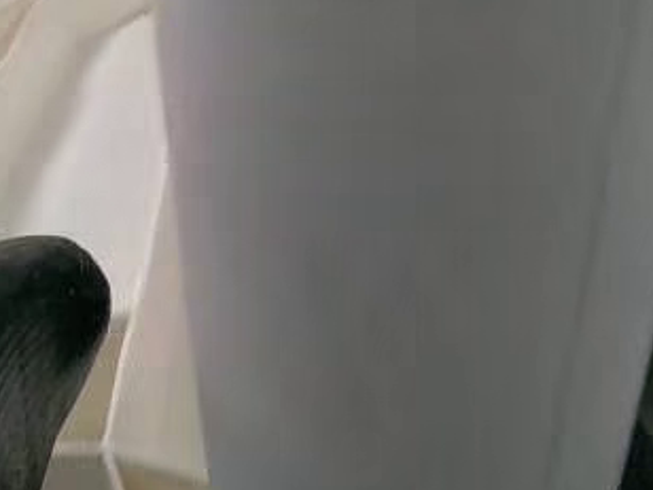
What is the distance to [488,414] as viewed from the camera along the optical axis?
0.200ft

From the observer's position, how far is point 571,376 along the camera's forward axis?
0.206 ft

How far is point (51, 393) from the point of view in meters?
0.080

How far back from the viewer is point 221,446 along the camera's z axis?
73 mm

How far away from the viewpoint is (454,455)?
0.203 feet

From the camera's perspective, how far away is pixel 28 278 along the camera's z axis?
7.9 centimetres

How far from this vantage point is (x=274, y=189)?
5.6 centimetres

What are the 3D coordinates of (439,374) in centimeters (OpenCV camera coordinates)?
(0.7, 0.9, 5.9)

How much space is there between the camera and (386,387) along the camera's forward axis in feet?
0.195

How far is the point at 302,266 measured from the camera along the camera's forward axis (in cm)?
5.8
